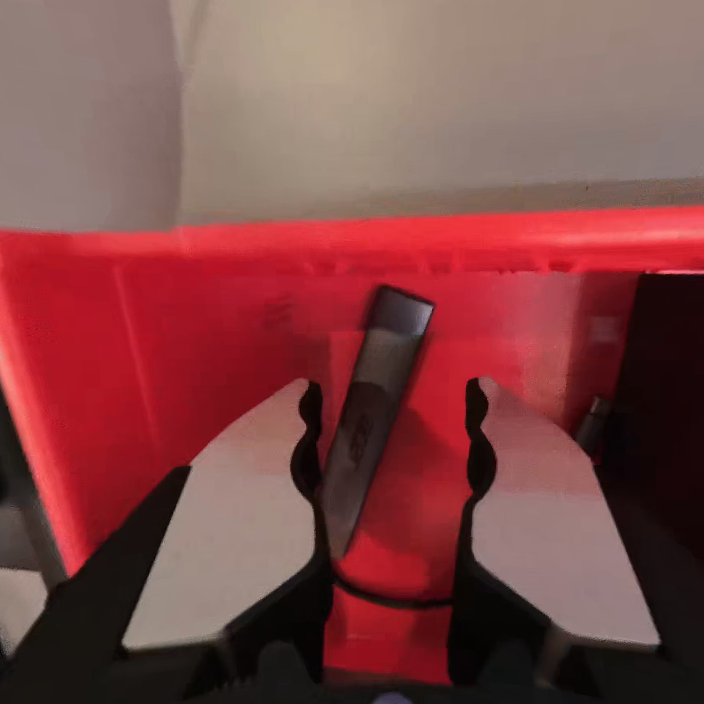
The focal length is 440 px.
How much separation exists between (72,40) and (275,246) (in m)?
0.157

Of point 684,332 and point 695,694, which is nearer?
point 695,694

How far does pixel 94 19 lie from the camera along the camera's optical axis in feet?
0.562

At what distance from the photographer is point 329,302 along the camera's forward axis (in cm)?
17.3

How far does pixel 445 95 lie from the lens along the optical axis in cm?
15.2

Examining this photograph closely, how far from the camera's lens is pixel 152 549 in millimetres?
73

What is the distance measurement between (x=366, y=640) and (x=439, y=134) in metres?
0.229

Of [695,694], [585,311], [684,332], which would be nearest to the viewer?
[695,694]

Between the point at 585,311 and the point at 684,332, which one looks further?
the point at 585,311

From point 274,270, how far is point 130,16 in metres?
0.123

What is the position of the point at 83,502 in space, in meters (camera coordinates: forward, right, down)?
(0.093, -0.054, 0.032)

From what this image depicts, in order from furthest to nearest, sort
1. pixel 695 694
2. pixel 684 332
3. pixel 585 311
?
pixel 585 311, pixel 684 332, pixel 695 694

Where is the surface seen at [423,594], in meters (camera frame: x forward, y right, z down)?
(0.197, 0.035, 0.119)

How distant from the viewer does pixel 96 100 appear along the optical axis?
0.177m

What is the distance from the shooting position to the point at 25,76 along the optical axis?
0.593ft

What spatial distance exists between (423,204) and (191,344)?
0.092 meters

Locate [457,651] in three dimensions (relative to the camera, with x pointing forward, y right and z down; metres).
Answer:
(0.190, 0.051, 0.146)

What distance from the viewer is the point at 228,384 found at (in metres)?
0.144

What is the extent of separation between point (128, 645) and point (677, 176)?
0.187 m

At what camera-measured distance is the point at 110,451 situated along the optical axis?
0.325 feet

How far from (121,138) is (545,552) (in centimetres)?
19.1

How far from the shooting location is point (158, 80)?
171mm
